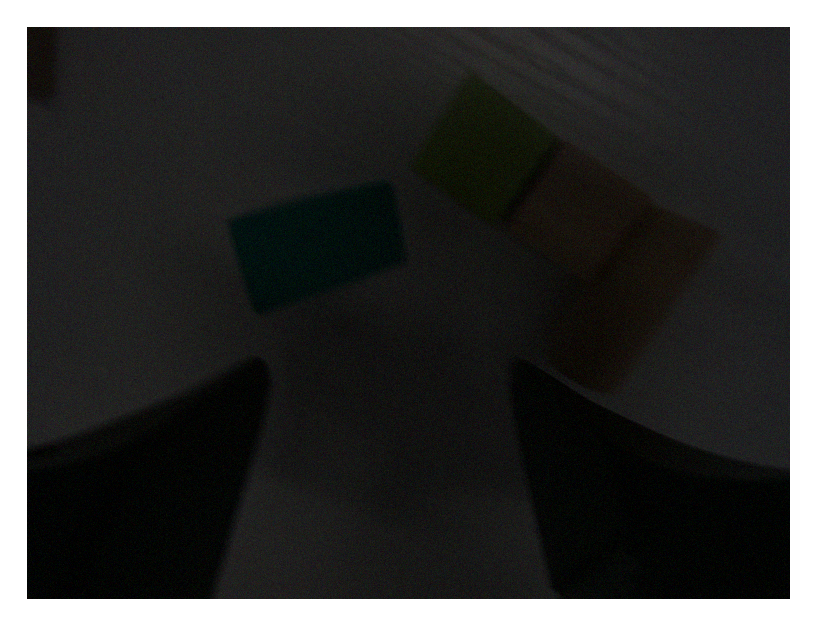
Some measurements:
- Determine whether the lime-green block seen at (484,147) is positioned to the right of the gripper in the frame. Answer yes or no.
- Yes.
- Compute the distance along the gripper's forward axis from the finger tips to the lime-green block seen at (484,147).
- 1.7 cm.
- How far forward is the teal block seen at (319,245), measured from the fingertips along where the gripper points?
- 1.7 cm.
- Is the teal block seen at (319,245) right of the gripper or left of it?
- Left.
